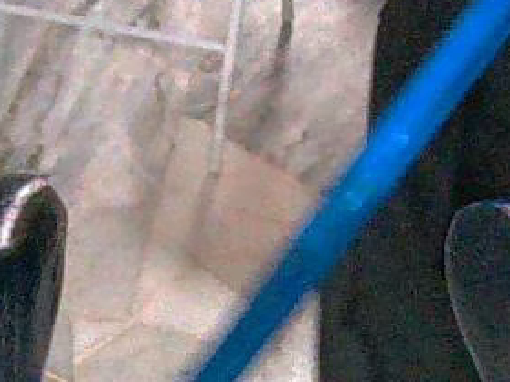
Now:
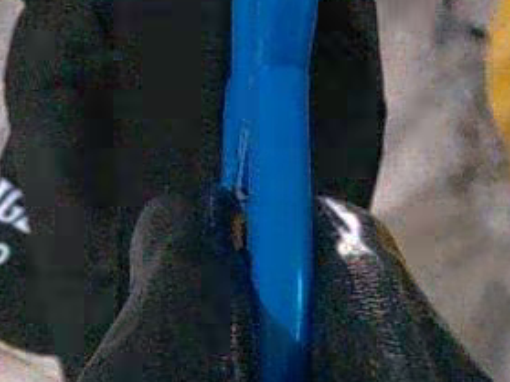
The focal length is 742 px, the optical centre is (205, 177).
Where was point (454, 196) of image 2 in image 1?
hidden
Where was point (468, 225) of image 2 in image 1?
out of view
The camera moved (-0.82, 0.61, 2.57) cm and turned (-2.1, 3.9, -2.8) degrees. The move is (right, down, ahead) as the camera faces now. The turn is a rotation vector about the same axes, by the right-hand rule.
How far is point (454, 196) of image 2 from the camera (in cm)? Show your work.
In image 1: hidden, so can't triangulate
Depth: about 106.5 cm
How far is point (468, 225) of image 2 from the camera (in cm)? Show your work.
In image 1: out of view, so can't triangulate
Depth: about 103.3 cm
